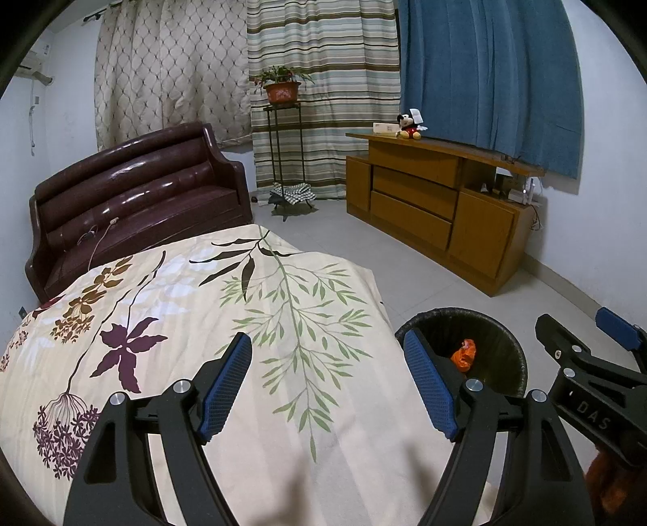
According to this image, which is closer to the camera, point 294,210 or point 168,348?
point 168,348

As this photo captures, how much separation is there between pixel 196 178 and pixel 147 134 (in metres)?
0.68

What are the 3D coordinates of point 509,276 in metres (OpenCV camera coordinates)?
(1.090, 0.027, 1.197)

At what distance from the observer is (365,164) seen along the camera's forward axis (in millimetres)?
1616

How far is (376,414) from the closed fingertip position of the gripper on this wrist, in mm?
106

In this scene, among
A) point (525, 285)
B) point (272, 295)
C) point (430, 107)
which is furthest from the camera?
point (430, 107)

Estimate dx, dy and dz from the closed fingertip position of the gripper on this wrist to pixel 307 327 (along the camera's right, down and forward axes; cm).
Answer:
(-2.1, 2.6, 13.6)

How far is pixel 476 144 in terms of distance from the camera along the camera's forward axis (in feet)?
4.20

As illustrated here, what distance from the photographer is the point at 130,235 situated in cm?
122.3

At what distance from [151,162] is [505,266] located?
2630mm

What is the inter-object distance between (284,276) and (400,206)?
1.33 m

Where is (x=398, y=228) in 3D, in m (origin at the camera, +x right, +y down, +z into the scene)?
(0.478, -0.293, 1.594)

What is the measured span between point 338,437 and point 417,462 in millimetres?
67

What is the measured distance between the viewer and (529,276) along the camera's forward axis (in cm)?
124.3

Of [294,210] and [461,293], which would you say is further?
[294,210]

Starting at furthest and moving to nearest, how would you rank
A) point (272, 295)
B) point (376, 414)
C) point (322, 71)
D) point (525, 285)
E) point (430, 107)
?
point (322, 71) → point (430, 107) → point (525, 285) → point (272, 295) → point (376, 414)

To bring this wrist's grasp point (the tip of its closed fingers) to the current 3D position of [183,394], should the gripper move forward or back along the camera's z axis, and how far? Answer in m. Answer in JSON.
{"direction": "back", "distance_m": 0.067}

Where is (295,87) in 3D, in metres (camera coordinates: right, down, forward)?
(-0.243, -1.424, 1.516)

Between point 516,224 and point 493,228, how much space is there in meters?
0.13

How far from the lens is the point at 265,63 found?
164.6 centimetres

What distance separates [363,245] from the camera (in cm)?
162.4

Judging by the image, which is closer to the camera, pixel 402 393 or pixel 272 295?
pixel 402 393

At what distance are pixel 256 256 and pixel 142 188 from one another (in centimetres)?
193.6

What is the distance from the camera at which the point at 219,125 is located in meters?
1.93

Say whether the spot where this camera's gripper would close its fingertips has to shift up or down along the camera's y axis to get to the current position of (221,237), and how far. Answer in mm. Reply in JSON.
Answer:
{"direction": "up", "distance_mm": 110}

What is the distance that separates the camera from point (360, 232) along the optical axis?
5.813ft

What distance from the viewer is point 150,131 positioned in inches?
61.75
